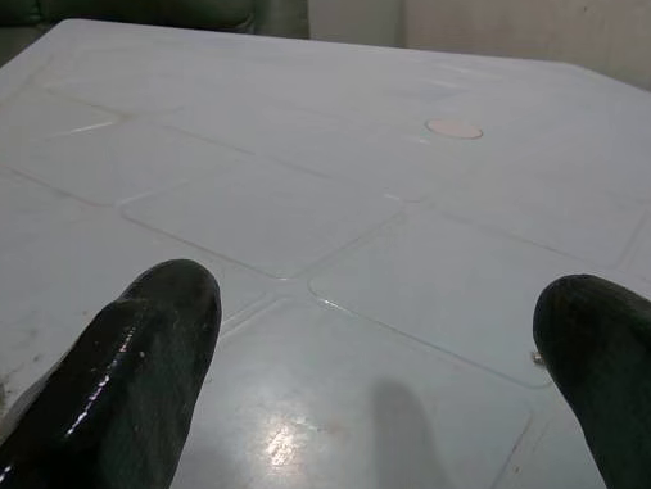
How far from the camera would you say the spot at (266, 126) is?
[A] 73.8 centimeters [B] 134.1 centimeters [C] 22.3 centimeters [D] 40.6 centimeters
D
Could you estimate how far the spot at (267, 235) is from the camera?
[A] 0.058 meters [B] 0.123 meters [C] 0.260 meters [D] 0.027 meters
C
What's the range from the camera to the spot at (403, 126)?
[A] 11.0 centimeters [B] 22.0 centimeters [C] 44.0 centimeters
C
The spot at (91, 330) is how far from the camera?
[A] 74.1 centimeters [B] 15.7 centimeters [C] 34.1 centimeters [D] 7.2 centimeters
D
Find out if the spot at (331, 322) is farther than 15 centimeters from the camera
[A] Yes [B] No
A
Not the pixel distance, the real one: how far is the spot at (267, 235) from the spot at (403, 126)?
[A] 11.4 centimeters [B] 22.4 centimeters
B
